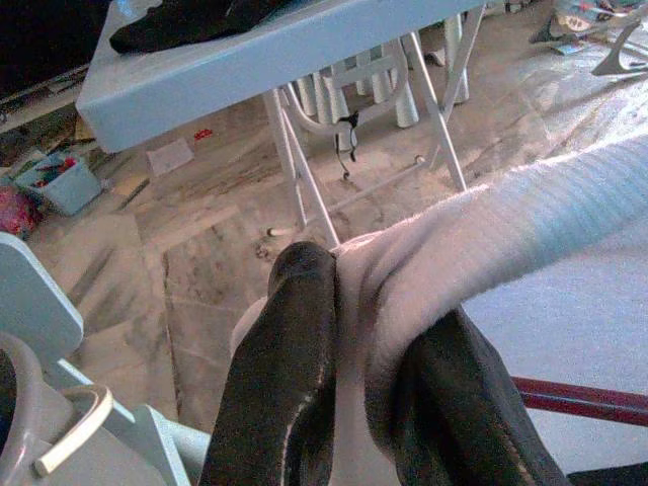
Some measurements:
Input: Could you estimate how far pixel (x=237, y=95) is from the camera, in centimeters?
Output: roughly 36.5 cm
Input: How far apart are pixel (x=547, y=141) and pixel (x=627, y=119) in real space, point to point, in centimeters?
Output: roughly 23.3 cm
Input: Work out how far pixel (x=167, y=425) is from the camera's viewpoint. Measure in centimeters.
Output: roughly 67.5 cm
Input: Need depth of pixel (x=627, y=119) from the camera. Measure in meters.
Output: roughly 1.199 m
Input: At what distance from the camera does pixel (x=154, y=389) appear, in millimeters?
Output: roughly 989 mm
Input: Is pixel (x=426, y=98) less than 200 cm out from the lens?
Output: yes
